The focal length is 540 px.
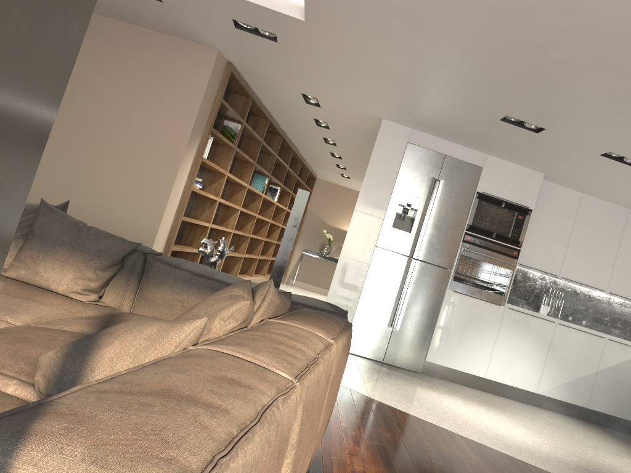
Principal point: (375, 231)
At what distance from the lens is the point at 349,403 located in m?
3.74

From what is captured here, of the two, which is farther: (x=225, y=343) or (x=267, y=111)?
(x=267, y=111)

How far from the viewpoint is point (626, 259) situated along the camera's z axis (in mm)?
6397

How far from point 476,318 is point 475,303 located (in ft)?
0.53

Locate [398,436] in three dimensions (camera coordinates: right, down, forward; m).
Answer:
(0.15, 1.27, 3.33)

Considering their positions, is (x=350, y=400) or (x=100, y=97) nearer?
(x=350, y=400)

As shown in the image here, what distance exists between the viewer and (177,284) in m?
2.65

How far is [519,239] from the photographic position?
236 inches

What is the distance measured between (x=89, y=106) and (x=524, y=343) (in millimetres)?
5076

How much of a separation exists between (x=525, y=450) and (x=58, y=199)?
4676 mm

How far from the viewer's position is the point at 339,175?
11.0 metres

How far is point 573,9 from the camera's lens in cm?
276

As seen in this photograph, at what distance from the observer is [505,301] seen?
595cm

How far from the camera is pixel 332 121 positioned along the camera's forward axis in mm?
6661

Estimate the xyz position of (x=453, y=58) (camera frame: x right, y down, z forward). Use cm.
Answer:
(55, -120, 377)

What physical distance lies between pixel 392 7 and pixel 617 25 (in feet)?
4.25

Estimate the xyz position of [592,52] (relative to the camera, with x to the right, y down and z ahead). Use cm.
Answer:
(125, -103, 311)

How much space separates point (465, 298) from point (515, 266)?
0.66 metres

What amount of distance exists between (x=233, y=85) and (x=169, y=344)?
5.25 metres

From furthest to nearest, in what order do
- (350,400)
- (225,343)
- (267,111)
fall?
1. (267,111)
2. (350,400)
3. (225,343)

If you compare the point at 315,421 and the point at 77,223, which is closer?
the point at 315,421

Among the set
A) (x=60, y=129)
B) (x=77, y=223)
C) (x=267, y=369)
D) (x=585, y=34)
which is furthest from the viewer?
(x=60, y=129)

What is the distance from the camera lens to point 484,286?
5.93 meters
